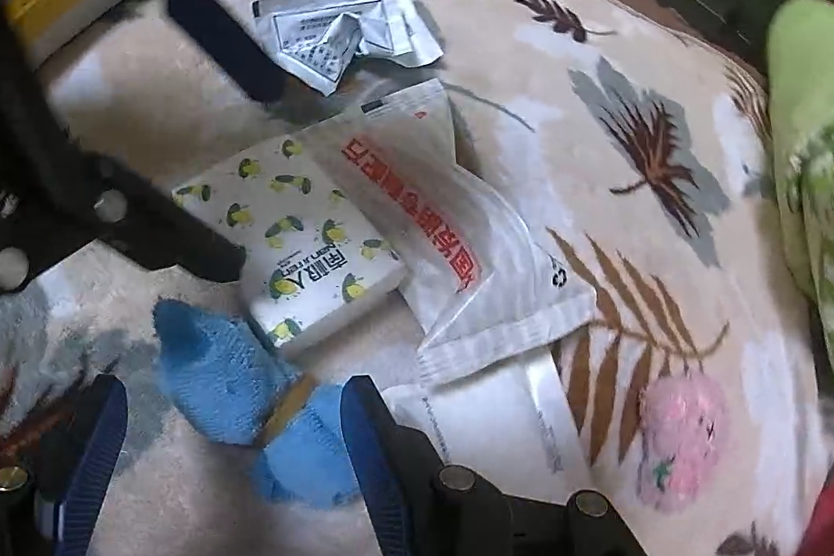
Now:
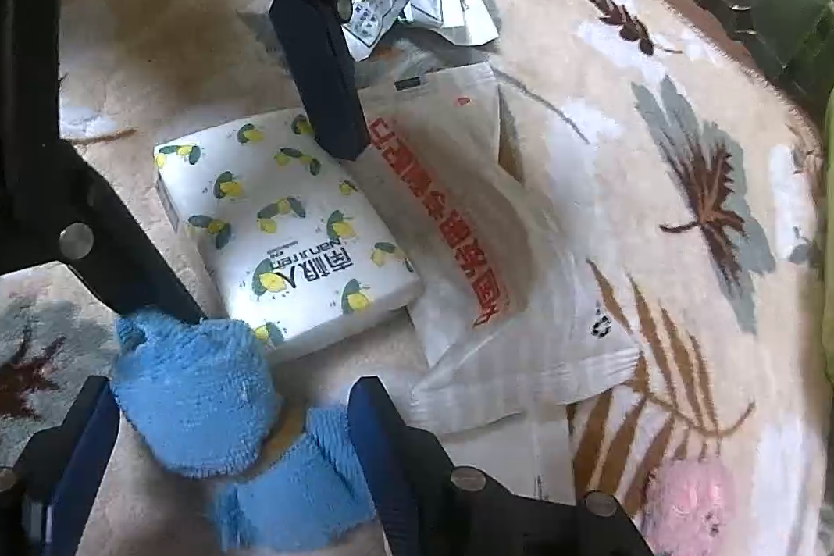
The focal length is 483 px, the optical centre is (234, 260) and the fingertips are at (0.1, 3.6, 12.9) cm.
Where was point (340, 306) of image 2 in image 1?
[342, 297]
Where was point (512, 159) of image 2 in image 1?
[468, 157]
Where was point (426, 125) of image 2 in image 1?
[393, 139]
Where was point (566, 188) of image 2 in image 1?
[519, 173]
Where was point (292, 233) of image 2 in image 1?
[295, 245]
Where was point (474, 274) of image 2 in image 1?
[450, 254]
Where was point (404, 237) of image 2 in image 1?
[388, 232]
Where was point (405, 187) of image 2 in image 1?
[383, 192]
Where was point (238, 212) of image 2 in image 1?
[249, 235]
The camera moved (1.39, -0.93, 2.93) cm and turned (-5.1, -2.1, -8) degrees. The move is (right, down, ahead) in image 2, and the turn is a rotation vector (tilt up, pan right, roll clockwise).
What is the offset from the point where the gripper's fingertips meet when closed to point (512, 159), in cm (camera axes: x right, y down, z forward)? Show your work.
Match in image 1: (468, 157)
Lens distortion: too large to triangulate
Depth ≈ 16.6 cm
Right of the camera ≈ 11.1 cm
Down from the camera ≈ -4.0 cm
From the fingertips = (right, down, depth) − fingertips = (11.1, -4.0, 16.6) − (0.1, 3.6, 12.9) = (11.0, -7.6, 3.7) cm
Between the fingers? no
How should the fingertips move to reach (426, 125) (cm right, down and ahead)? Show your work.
Match in image 1: (393, 139)
Lens distortion: too large to triangulate
Depth ≈ 13.9 cm
Right of the camera ≈ 6.1 cm
Down from the camera ≈ -4.2 cm
From the fingertips = (right, down, depth) − fingertips = (6.1, -4.2, 13.9) − (0.1, 3.6, 12.9) = (6.0, -7.8, 1.0) cm
Between the fingers? no
